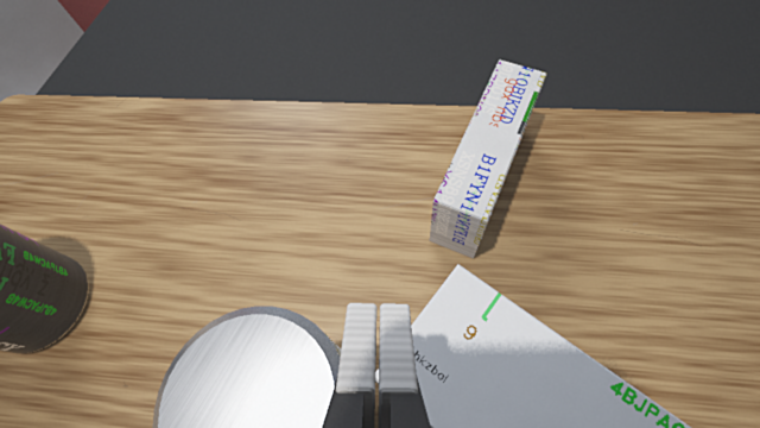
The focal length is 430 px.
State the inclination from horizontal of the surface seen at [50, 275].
Approx. 90°.
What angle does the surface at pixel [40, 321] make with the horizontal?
Approx. 90°.
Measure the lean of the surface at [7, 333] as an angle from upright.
Approx. 0°.
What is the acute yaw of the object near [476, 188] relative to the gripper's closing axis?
Approx. 66°.
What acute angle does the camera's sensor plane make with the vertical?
Approx. 64°.
